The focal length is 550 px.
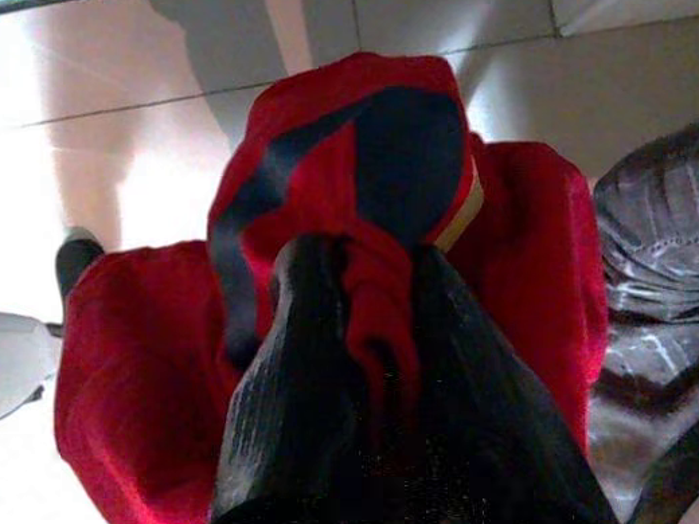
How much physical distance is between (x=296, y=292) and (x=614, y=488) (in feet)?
0.82

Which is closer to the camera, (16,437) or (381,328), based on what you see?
(381,328)

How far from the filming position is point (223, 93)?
23.99 inches

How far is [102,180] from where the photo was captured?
630mm

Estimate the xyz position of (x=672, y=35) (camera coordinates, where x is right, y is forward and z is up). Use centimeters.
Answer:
(35.4, 60.5, 24.9)

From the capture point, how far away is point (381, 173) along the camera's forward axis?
0.317ft

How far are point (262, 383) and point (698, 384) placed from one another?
0.24m

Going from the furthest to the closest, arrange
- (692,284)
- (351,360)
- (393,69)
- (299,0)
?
(299,0) > (692,284) > (393,69) > (351,360)

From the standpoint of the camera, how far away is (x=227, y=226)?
0.12 meters

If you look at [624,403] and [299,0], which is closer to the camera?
[624,403]

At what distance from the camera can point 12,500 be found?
0.71 metres

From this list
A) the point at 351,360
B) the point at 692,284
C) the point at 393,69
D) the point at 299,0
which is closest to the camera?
the point at 351,360

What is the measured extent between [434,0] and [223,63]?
0.815 ft

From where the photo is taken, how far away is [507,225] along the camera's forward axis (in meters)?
0.12

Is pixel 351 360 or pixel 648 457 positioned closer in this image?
pixel 351 360

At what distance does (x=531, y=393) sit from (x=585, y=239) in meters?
0.07

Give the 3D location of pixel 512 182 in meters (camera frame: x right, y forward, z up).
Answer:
(0.037, 0.125, 0.018)

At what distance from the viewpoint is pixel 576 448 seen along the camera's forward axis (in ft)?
0.21

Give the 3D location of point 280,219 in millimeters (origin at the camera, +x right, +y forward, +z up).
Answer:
(-14, 105, 8)

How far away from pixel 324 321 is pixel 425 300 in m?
0.01

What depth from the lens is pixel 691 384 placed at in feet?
0.78

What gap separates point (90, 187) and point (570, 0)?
574 mm

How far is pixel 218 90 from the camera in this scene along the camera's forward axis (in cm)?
61.0
